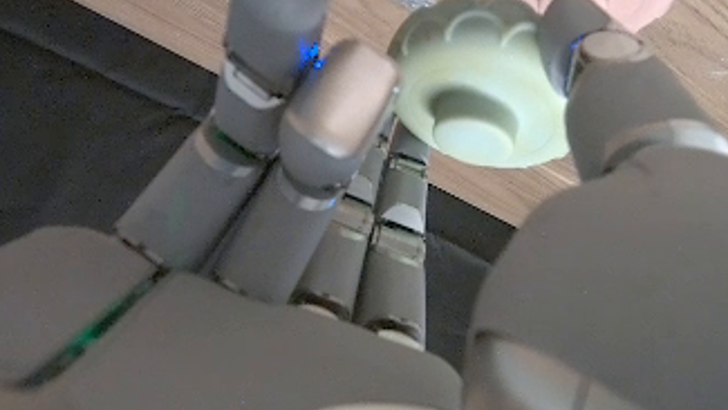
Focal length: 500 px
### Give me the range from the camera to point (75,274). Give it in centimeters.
6.9 centimeters or so.

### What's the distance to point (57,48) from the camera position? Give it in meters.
It's 0.440 meters away.

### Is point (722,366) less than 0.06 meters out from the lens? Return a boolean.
true

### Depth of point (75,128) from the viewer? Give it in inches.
I'd say 17.3 inches.

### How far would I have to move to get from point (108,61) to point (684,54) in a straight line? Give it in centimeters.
Close to 45.6 centimeters.

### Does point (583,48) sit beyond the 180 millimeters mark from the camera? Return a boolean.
false

